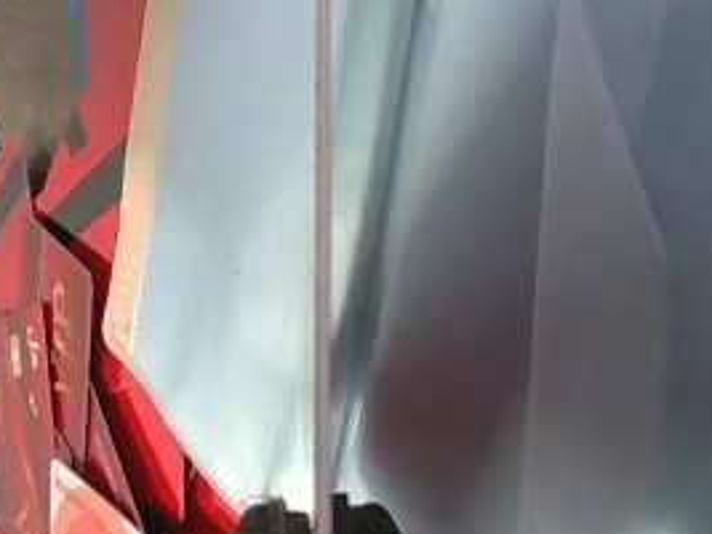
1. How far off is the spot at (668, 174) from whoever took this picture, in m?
The depth of the spot at (668, 174) is 0.094 m.
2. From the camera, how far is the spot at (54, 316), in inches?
Along the camera's viewing axis, the spot at (54, 316) is 9.6 in out.
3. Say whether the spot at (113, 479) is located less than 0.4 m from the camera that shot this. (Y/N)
Y
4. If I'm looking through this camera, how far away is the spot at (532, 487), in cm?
Seen from the camera, the spot at (532, 487) lies at a depth of 11.2 cm.
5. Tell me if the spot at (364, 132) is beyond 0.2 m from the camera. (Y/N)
N
